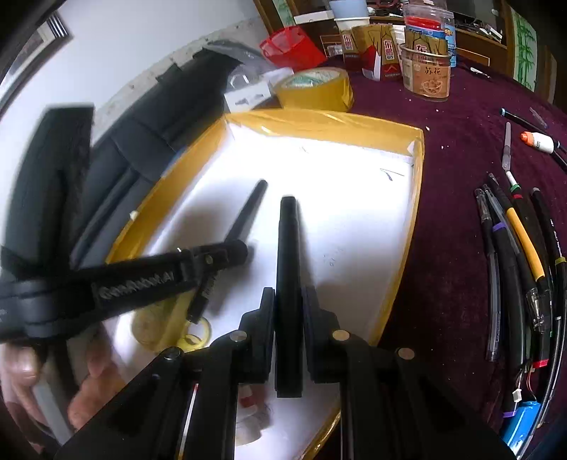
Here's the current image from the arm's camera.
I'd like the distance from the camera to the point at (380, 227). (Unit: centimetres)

14.6cm.

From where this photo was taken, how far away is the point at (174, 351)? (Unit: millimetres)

65mm.

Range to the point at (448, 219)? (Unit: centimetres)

14.0cm.

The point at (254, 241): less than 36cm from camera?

Yes.

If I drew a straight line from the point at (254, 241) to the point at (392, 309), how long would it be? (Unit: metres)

0.108m.

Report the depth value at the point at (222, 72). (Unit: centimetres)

91.8cm.

